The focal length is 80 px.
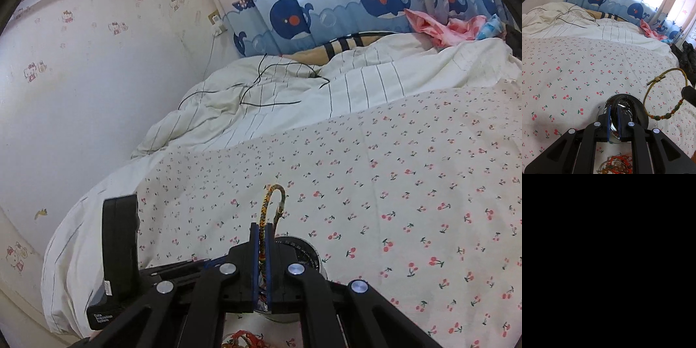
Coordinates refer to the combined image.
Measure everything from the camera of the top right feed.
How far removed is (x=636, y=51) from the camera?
401 millimetres

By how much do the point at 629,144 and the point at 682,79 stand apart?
63.6 centimetres

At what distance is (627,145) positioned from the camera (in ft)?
0.467

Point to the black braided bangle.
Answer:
(622, 104)

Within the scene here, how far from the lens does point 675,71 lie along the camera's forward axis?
48.1 centimetres

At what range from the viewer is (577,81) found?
0.195m

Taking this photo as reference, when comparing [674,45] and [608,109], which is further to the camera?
[674,45]

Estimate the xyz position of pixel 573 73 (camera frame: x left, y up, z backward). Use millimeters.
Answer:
(97, 37, -205)

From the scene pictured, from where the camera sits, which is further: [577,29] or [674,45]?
[674,45]

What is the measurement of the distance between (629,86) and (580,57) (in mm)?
185

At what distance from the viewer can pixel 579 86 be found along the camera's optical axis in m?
0.189

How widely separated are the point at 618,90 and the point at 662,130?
18.5 cm

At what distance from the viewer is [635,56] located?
37.4cm

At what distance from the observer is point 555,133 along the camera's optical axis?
0.113 m

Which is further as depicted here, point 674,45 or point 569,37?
point 674,45

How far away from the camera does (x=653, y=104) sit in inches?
8.78

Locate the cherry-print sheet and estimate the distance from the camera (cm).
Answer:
(566, 80), 18.5 cm

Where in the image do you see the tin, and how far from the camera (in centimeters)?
[642, 107], 16.7 centimeters

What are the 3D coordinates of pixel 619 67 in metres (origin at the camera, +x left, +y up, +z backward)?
(-0.037, 0.068, -0.285)

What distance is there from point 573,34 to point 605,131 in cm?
45.2
